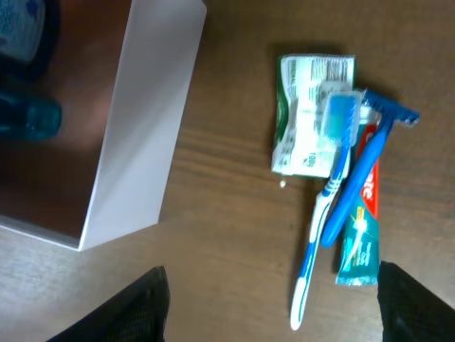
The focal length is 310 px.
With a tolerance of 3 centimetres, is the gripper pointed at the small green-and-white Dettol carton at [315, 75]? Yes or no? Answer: No.
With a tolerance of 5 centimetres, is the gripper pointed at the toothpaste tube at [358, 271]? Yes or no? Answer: No.
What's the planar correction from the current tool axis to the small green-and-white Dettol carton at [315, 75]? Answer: 3.5 centimetres to the right / 4.1 centimetres up.
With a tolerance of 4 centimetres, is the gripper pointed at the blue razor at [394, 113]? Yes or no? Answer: No.
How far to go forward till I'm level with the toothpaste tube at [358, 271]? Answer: 10.9 centimetres.
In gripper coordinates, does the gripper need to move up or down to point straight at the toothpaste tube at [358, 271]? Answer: Down.
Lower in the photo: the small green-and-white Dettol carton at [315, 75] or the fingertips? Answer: The fingertips.
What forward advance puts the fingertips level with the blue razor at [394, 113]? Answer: 13.7 centimetres.
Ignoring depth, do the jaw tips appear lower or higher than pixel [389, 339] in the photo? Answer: Higher.
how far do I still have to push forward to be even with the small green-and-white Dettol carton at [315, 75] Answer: 15.6 centimetres.
